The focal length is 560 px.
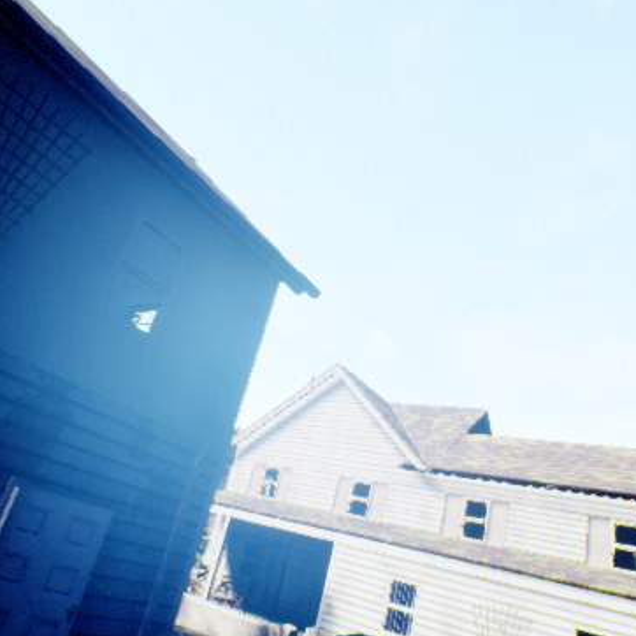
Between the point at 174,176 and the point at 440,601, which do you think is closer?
the point at 174,176

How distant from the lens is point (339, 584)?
17280 millimetres

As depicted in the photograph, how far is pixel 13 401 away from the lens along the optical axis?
6.33 metres

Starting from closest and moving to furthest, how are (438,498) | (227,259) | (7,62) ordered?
(7,62)
(227,259)
(438,498)

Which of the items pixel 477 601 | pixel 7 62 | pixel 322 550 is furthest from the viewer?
pixel 322 550

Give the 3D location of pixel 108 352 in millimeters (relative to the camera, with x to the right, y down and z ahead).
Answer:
(-2779, 464, 7364)

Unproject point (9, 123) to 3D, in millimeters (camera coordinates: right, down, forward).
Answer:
(-3547, -2220, 6442)

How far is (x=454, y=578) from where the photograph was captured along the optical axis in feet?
51.3

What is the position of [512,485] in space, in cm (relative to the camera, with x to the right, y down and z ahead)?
(717, 625, 2083)

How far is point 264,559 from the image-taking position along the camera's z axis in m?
24.9

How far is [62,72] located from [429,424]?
77.2 feet

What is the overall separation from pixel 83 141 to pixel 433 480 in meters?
19.2

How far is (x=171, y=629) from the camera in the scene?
800cm

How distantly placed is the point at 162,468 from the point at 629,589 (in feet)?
41.8

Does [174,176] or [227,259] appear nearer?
[174,176]

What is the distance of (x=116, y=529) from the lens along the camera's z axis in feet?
24.2

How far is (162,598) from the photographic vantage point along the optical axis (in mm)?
7920

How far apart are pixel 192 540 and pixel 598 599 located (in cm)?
1073

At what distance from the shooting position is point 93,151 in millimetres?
7317

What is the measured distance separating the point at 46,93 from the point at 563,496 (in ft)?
64.8

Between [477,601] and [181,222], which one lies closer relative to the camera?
[181,222]

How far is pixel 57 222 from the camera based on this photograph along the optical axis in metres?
6.86

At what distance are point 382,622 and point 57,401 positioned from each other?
13.2m
